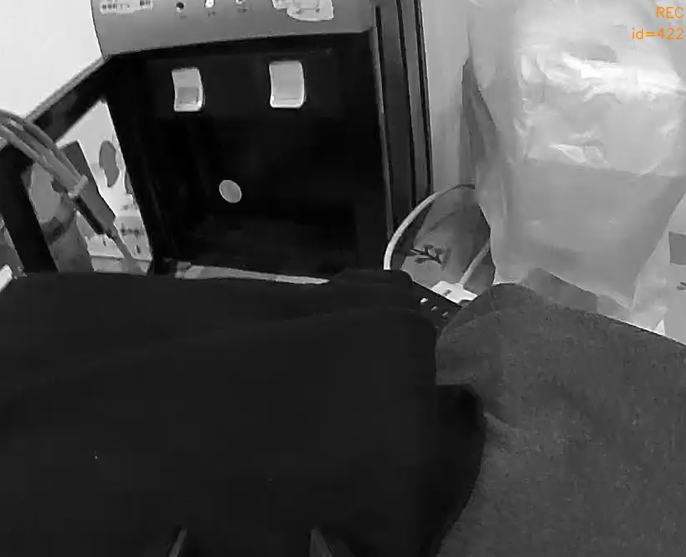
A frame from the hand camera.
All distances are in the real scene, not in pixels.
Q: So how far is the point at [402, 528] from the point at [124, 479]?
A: 0.075 m
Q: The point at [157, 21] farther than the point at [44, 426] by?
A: 0.353 m
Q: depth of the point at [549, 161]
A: 0.361 m
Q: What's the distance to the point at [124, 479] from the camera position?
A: 0.153 m
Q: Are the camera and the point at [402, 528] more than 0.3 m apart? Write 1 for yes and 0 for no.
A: 0
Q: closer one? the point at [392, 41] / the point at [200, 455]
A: the point at [200, 455]
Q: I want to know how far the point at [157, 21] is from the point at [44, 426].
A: 0.462 m
